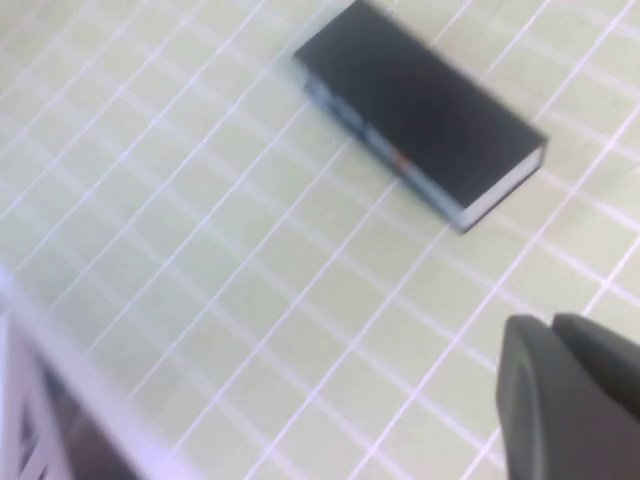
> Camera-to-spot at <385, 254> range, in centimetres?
39.6
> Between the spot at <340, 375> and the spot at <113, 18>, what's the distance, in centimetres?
38.4
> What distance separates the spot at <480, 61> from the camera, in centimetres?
44.5
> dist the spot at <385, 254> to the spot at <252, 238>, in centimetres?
9.7
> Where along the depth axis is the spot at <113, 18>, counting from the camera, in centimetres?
54.6
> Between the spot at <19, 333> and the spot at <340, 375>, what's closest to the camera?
spot at <340, 375>
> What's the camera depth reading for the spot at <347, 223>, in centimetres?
41.0
